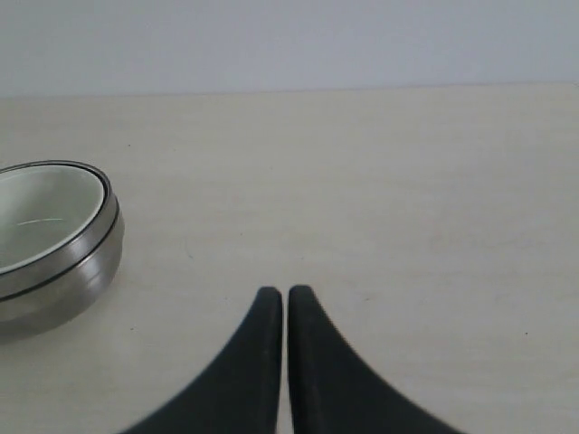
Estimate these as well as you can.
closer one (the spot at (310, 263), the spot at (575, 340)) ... spot at (575, 340)
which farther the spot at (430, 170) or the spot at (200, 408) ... spot at (430, 170)
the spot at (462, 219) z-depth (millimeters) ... 406
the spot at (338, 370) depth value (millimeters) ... 77
